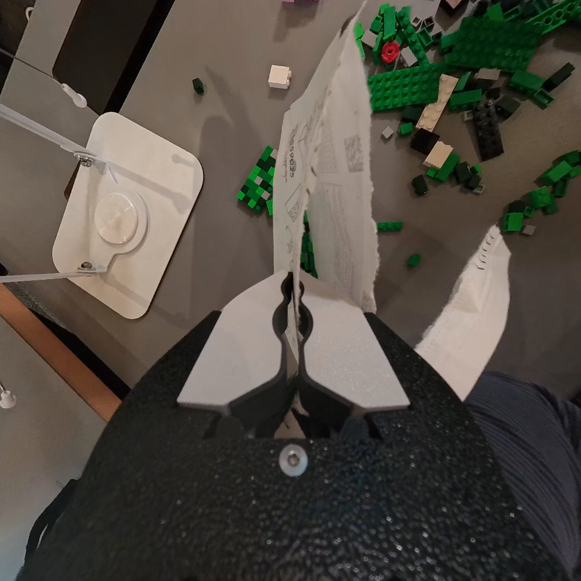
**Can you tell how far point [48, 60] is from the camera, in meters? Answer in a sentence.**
Measured from the camera, point [48, 60] is 0.315 meters away.

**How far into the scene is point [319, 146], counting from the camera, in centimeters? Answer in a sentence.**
The estimated depth of point [319, 146] from the camera is 9.4 centimeters.

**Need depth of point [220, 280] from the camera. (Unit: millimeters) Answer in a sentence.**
The distance from the camera to point [220, 280] is 298 millimeters.

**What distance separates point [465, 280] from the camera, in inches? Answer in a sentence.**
Relative to the camera, point [465, 280] sits at a depth of 5.5 inches.

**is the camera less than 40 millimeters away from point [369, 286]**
No.

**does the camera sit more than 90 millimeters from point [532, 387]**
Yes.

